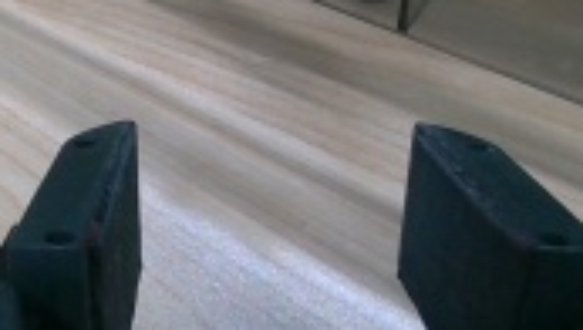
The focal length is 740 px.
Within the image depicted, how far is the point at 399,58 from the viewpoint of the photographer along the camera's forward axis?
16.7cm

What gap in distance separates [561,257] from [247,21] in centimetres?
11.5

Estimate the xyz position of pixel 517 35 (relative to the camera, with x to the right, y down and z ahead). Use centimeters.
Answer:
(3.8, -2.2, 12.8)

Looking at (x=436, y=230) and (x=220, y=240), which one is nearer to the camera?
(x=436, y=230)

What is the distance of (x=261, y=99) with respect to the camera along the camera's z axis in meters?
0.158

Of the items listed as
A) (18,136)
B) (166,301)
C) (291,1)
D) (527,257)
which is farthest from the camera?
(291,1)

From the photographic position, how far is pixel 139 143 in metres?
0.150

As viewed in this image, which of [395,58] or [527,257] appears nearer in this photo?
[527,257]

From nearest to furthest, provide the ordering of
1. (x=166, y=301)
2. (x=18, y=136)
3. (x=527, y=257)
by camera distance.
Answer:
(x=527, y=257), (x=166, y=301), (x=18, y=136)

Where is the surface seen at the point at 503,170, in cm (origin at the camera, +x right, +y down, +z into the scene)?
(2.5, 0.1, 9.0)

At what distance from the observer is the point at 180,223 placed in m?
0.138

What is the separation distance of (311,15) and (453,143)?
0.087 m

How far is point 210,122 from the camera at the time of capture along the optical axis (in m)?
0.154

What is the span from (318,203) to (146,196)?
0.109ft

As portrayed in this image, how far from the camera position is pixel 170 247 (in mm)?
135

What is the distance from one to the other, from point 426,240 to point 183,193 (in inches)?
2.38

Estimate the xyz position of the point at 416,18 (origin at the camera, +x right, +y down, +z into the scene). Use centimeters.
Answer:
(2.1, -2.5, 12.7)

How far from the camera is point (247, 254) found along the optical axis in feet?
0.442

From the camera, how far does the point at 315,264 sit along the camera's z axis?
0.439ft

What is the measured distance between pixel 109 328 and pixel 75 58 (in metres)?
0.104

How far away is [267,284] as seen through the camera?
0.131 metres

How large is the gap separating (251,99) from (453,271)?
8.0cm
